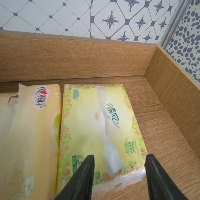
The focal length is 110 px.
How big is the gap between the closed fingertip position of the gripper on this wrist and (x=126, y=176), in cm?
2.7

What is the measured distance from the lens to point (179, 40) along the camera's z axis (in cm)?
46.6

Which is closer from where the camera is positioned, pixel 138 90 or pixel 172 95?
pixel 172 95

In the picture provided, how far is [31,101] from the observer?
0.147 meters

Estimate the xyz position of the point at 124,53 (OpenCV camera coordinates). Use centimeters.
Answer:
(5.1, -9.1, 22.7)

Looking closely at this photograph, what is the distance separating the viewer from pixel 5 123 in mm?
125

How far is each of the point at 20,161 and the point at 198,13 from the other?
647 mm

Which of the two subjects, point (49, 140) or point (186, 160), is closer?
point (49, 140)

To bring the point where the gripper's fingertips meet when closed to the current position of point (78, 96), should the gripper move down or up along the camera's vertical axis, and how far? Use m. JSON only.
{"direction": "up", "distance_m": 0.053}

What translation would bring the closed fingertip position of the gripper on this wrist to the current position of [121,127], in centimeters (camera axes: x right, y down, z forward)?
(0.8, -1.8, 3.9)

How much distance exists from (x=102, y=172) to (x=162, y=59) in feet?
0.734

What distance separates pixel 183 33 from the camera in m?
0.442

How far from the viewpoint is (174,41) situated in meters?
0.492

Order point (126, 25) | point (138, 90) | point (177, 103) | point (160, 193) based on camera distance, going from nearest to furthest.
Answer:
point (160, 193), point (177, 103), point (138, 90), point (126, 25)

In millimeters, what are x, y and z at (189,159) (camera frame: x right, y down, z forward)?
(148, 93, 164)

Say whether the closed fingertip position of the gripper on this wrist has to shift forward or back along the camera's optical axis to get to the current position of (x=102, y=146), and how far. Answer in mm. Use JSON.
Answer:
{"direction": "forward", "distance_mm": 21}

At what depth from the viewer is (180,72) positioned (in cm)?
18.0

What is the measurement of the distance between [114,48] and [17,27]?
240 millimetres

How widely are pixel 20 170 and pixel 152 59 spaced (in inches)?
10.96

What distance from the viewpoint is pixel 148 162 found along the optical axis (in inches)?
3.29

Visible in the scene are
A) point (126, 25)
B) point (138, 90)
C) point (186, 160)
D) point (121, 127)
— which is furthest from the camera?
point (126, 25)

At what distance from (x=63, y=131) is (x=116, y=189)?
0.093 m

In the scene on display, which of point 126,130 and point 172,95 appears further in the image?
point 172,95

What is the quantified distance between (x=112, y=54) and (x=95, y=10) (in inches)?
7.44

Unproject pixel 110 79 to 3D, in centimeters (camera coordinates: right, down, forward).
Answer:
(2.5, -4.4, 26.0)

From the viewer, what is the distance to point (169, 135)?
0.187 metres

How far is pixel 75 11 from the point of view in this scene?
1.021 ft
